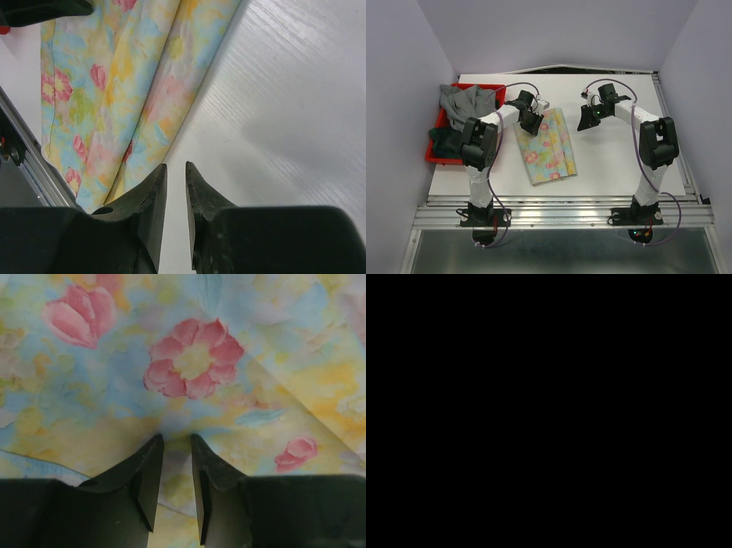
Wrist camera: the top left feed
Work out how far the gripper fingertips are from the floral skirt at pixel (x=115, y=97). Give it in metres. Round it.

0.13 m.

